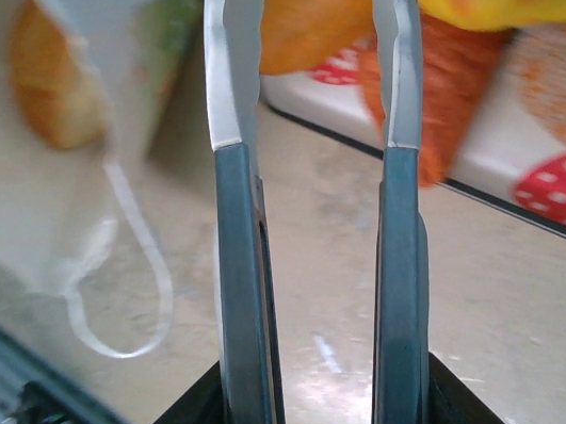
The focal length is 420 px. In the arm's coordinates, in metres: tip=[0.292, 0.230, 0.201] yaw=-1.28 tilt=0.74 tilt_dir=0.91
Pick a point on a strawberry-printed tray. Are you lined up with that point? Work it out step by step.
Strawberry-printed tray: pixel (514, 165)
Spot straight below the gripper: (327, 374)
Offset right in the image ≈ 0.029 m
Offset up in the image ≈ 0.089 m
Image right, in the arm's axes = (cos(yaw), sin(yaw)) = (cos(-1.28), sin(-1.28)) = (0.287, -0.958)
Image up, in the arm's axes = (-sin(yaw), cos(yaw)) = (0.958, 0.287)
Move = offset right × image right + offset up × image up = 0.029 × (0.287, -0.958) + 0.089 × (0.958, 0.287) = (0.094, -0.002) m
Target = tip + move = (0.292, 0.230) + (0.094, -0.002) = (0.386, 0.228) m
Distance to move = √(0.094² + (-0.002)²) = 0.094 m
Lined up (within 0.02 m)? 0.094 ≥ 0.02, so no
